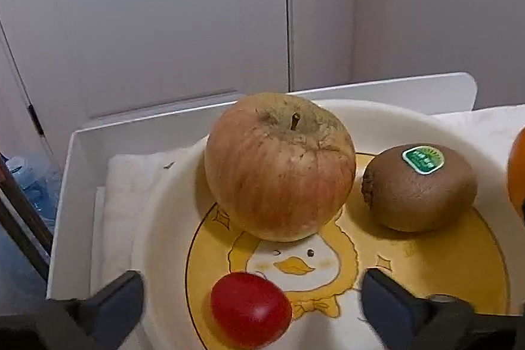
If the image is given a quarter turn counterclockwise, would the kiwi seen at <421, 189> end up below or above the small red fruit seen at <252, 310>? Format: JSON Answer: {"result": "above"}
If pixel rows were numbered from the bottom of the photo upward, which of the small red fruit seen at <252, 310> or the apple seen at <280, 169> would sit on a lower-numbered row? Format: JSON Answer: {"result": "the small red fruit"}
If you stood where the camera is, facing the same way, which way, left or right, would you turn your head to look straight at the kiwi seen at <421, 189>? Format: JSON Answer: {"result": "right"}
